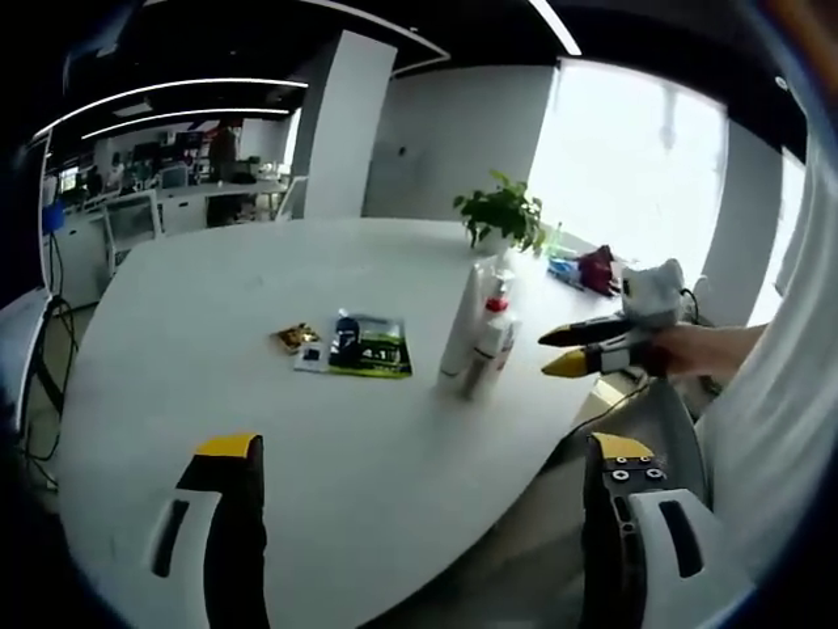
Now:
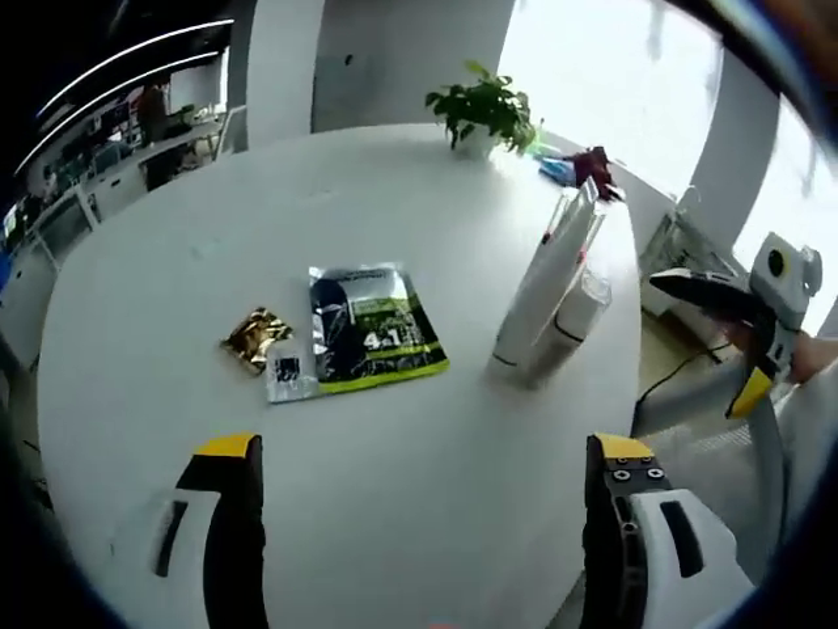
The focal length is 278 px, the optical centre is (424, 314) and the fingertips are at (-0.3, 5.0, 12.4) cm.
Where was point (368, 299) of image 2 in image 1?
[373, 332]
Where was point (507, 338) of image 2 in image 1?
[446, 354]
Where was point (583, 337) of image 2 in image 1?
[492, 355]
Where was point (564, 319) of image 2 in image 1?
[480, 343]
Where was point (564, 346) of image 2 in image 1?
[481, 362]
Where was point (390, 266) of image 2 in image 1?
[393, 318]
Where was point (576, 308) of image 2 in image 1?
[486, 334]
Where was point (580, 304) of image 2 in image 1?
[488, 332]
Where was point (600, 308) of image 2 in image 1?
[502, 334]
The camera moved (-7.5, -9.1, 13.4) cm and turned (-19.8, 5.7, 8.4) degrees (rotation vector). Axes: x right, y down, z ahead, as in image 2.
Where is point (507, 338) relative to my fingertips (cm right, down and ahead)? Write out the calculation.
Match in image 1: (446, 354)
Lens distortion: small
Without the rotation = (446, 354) rotated by (19.8, -5.7, -8.4) degrees = (417, 256)
Disparity in x = 417 - 507 = -90 px
Pixels from centre = 417 - 424 = -7 px
Depth = (focal length * move right - pixels from centre * move ahead) / disparity = (278 * (-7.5) - (-7) * 13.4) / (-90) = (-2085 - (-93.8)) / (-90) = -1991.2 / (-90) = 22.1 cm
Right of the camera ≈ 6.8 cm
Down from the camera ≈ 2.0 cm
From the fingertips = (right, down, depth) - fingertips = (6.8, 2.0, 22.1) - (-0.3, 5.0, 12.4) = (7.1, -3.0, 9.7) cm
Would closing now pinch that exact spot? no
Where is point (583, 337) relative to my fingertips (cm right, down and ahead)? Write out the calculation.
Match in image 1: (492, 355)
Lens distortion: too large to triangulate
Depth ≈ 19.1 cm
Right of the camera ≈ 12.4 cm
Down from the camera ≈ 1.8 cm
From the fingertips = (right, down, depth) - fingertips = (12.4, 1.8, 19.1) - (-0.3, 5.0, 12.4) = (12.7, -3.2, 6.7) cm
Would closing now pinch that exact spot? no
